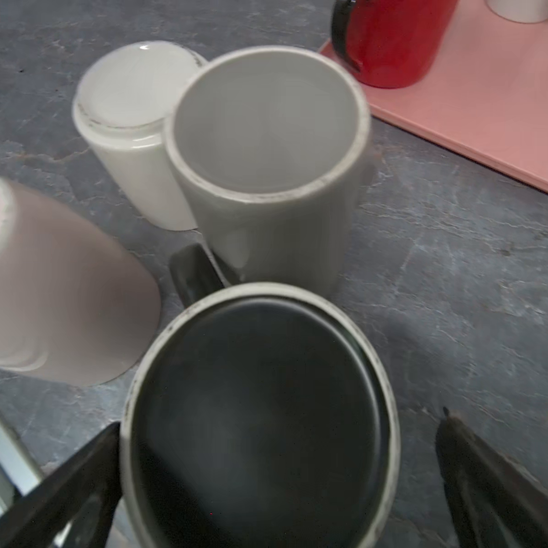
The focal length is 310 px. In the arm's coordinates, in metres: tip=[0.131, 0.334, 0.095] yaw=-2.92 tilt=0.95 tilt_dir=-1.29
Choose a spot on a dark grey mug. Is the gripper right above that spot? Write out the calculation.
Dark grey mug: pixel (260, 408)
Spot straight below the gripper: (279, 439)
Error right in the image ≈ -0.005 m
Error up in the image ≈ 0.007 m
Image right, in the arm's axes = (cos(yaw), sin(yaw)) = (cos(-2.92), sin(-2.92)) = (-0.976, -0.220)
Image up, in the arm's axes = (-sin(yaw), cos(yaw)) = (0.220, -0.976)
Move = error right × image right + error up × image up = -0.005 × (-0.976, -0.220) + 0.007 × (0.220, -0.976) = (0.006, -0.006) m
New position = tip + move = (0.131, 0.334) + (0.006, -0.006) = (0.137, 0.328) m
Distance to move = √(0.006² + (-0.006)²) = 0.008 m
Lined up (within 0.02 m)? 0.008 < 0.02, so yes
